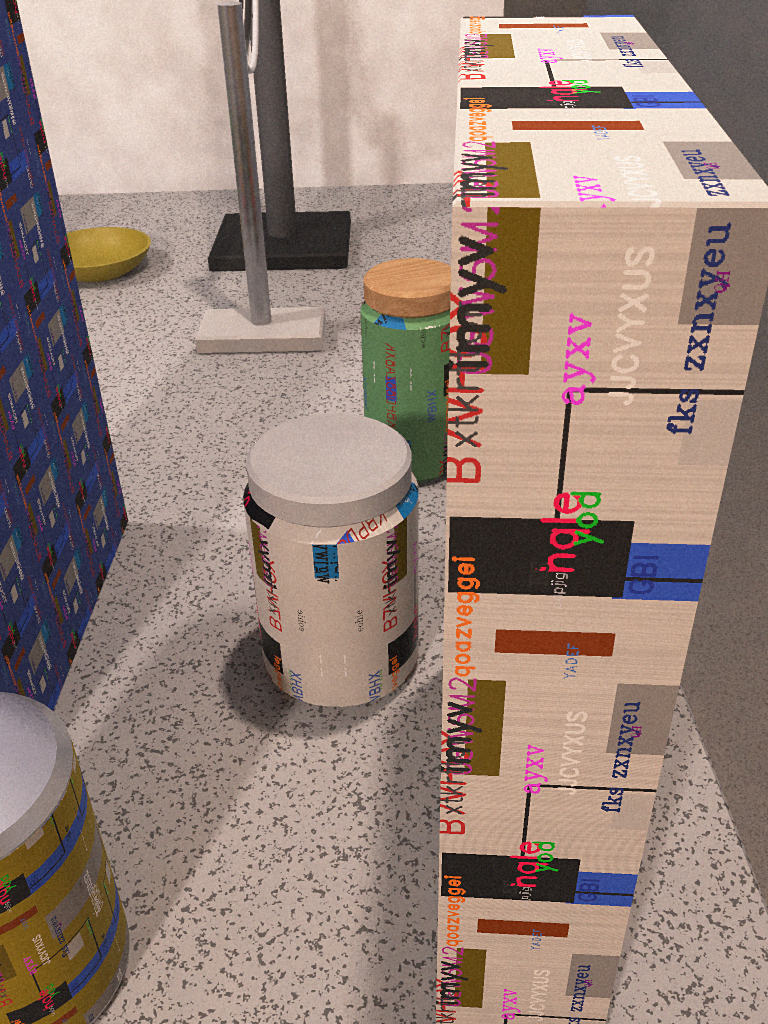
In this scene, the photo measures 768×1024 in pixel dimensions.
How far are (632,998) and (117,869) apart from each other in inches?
7.96

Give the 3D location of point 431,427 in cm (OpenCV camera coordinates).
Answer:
(2.8, -5.1, 58.4)

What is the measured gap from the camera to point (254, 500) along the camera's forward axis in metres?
0.411

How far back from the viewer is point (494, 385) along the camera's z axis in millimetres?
185

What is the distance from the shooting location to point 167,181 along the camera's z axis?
1.090 metres

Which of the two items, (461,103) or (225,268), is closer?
(461,103)

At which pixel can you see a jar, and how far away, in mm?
(334, 557), 401 mm

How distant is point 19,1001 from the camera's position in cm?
30.8

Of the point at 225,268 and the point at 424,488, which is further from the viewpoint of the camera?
the point at 225,268

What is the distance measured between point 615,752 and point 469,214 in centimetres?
14.0

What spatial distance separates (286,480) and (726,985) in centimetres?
24.9

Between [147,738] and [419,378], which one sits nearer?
[147,738]

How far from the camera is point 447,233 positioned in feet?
3.183

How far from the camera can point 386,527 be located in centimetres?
40.4

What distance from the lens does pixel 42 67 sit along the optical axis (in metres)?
1.018

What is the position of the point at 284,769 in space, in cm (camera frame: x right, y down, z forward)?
(-4.4, 11.4, 43.1)

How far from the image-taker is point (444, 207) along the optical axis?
1034 mm

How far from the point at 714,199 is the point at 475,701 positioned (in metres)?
0.126
